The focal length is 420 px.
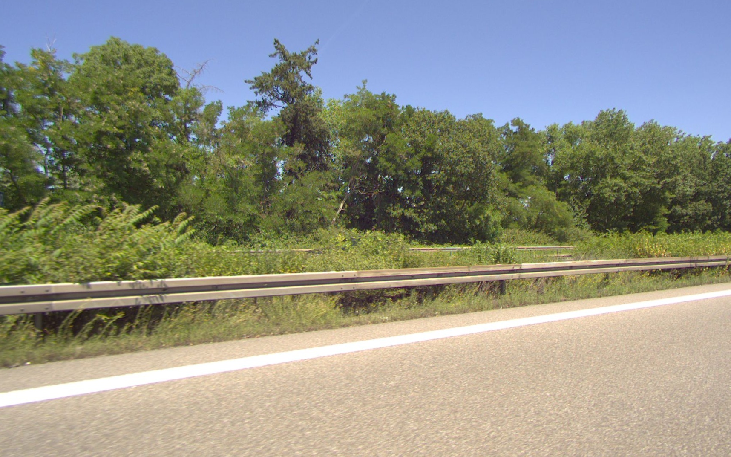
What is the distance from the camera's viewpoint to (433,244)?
8752mm

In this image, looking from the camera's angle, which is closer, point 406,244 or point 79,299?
point 79,299

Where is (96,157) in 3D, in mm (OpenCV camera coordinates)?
(-18357, -4647, 27938)

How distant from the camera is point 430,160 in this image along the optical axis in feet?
148

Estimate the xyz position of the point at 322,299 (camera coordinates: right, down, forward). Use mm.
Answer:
(-668, 1061, 6490)

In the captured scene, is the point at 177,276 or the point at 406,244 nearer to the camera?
the point at 177,276

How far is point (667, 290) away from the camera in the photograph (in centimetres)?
995

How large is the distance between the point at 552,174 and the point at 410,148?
4104cm

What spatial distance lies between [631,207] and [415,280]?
65.0m

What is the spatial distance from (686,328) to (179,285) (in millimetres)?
7253

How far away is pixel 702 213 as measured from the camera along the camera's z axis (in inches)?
2727

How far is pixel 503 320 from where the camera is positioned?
649 centimetres

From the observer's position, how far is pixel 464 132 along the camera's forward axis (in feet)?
130

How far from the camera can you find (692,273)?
499 inches

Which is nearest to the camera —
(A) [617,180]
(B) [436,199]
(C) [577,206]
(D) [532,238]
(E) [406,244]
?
(E) [406,244]

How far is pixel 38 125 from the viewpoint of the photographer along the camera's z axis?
1025 inches

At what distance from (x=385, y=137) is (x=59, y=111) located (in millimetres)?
24922

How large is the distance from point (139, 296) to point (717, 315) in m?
9.10

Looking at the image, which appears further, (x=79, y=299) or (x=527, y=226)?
(x=527, y=226)

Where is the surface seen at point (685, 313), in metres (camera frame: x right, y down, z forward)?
(5.49, 1.40, 7.40)

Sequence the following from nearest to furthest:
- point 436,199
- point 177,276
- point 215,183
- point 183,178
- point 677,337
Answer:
point 177,276
point 677,337
point 183,178
point 215,183
point 436,199

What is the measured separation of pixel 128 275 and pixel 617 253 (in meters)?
13.0

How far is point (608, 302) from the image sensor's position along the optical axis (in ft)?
27.1
